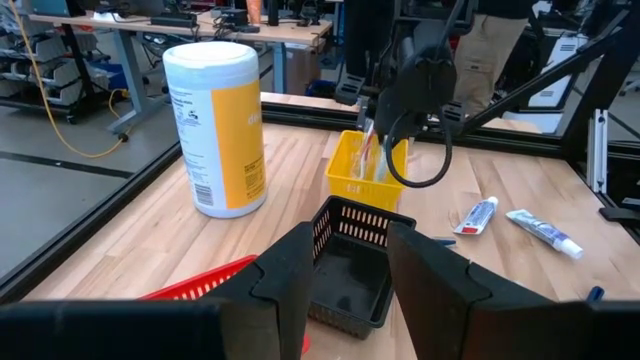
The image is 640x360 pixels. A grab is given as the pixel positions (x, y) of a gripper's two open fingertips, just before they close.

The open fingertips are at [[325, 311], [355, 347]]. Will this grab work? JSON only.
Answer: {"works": false, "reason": "slips"}

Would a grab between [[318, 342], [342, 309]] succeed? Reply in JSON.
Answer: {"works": true}

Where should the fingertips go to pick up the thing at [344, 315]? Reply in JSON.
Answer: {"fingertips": [[352, 310], [355, 359]]}

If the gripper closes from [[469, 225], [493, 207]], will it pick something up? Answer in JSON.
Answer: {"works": false, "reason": "finger_hits_object"}

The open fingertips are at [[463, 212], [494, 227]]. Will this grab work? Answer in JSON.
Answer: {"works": true}

